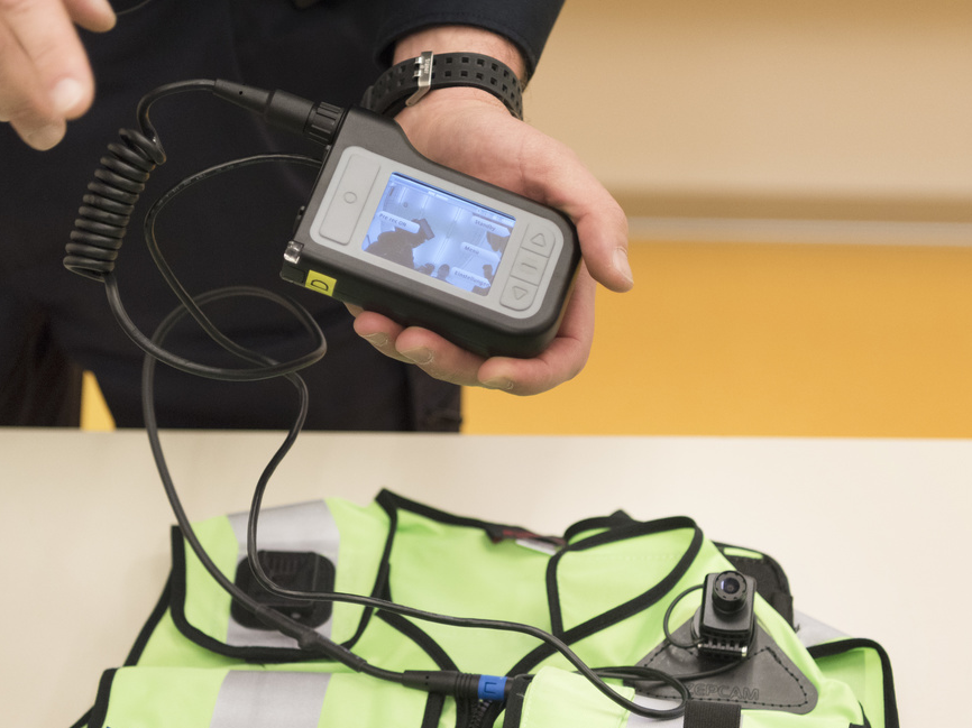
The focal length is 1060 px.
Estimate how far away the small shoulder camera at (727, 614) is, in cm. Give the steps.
Edge pixels: (726, 571), (726, 657)
Physical size ≈ 5.5 cm
Apparent size = 657 - 571 = 86 px
Depth = focal length × physical size / apparent size = 1060 × 5.5 / 86 = 67.8 cm
